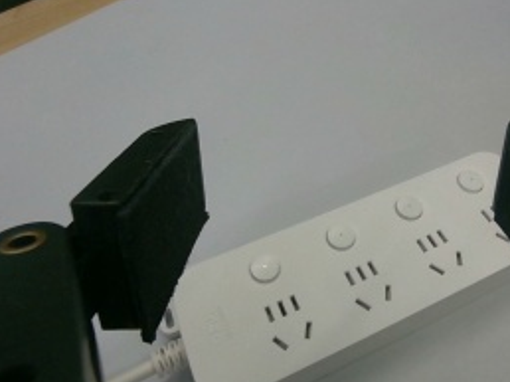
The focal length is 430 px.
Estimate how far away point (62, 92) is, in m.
0.338
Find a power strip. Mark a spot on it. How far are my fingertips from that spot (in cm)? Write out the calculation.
Where the fingertips would meet: pixel (339, 147), depth ~ 10.8 cm
Power strip: pixel (289, 305), depth ~ 20.3 cm
Ahead = object depth - fingertip depth = 20.3 - 10.8 = 9.5 cm
Right of the fingertips ~ -1.9 cm
Down from the fingertips ~ 7.0 cm
Total distance = sqrt(ahead**2 + right**2 + down**2) = sqrt(9.5**2 + (-1.9)**2 + 7.0**2) = 12.0 cm
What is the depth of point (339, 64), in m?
0.362
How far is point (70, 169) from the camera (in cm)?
29.1
